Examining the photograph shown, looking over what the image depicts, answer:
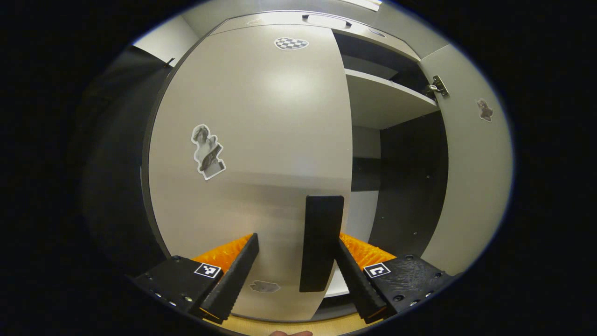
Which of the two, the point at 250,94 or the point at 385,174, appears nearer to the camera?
the point at 250,94

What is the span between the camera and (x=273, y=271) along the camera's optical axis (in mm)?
136

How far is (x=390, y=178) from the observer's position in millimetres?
387

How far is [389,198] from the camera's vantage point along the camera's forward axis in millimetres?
385

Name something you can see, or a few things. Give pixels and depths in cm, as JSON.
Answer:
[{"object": "pale shelf", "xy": [387, 101], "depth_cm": 21.4}]

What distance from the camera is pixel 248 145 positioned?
128mm

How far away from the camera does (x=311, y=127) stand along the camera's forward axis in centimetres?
13.1

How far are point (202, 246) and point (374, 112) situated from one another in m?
0.41

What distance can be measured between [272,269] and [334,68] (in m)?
0.28

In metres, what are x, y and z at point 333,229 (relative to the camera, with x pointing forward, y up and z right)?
(0.105, -0.052, 0.028)

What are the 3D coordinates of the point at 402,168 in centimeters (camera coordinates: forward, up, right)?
(33.0, 0.5, 28.3)

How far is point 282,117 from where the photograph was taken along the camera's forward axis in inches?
5.09

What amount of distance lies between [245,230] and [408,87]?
0.46 meters

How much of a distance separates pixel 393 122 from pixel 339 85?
0.29 m

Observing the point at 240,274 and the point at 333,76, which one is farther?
the point at 333,76

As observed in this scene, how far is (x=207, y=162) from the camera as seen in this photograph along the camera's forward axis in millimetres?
125

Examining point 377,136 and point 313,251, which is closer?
point 313,251

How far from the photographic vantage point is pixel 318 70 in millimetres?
132
